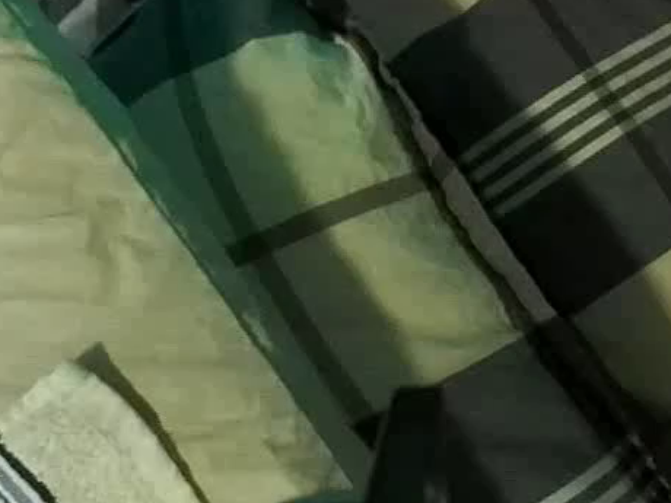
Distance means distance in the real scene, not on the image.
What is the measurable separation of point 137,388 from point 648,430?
0.236m

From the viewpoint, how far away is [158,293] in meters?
0.349

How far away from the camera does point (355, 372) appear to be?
0.390 meters

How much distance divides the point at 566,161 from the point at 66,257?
0.801 feet

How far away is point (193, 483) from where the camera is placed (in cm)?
34.2

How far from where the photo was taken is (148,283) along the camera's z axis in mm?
349

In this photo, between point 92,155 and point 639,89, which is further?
point 639,89

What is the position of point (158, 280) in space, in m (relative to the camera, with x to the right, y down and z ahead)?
(-0.053, 0.009, 0.349)

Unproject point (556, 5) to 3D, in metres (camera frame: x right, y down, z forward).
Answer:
(0.108, -0.121, 0.516)

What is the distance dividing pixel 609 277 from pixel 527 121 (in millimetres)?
84

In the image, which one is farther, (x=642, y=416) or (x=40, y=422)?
(x=642, y=416)

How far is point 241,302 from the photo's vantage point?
0.353 meters

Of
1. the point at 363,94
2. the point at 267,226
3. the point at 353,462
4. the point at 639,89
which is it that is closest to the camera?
the point at 353,462

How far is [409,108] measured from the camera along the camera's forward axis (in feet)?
1.503

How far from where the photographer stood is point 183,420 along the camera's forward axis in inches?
13.54

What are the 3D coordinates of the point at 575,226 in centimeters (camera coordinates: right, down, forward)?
(11.2, -1.2, 49.0)

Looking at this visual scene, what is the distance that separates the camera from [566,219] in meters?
0.491

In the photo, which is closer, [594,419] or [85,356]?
[85,356]

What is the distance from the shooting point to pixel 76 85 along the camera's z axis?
1.181ft

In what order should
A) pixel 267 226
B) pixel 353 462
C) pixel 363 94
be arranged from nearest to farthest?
pixel 353 462
pixel 267 226
pixel 363 94

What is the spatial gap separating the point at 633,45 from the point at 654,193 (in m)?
0.076

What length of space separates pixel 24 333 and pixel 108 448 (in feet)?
0.152

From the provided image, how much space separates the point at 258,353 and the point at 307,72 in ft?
0.462
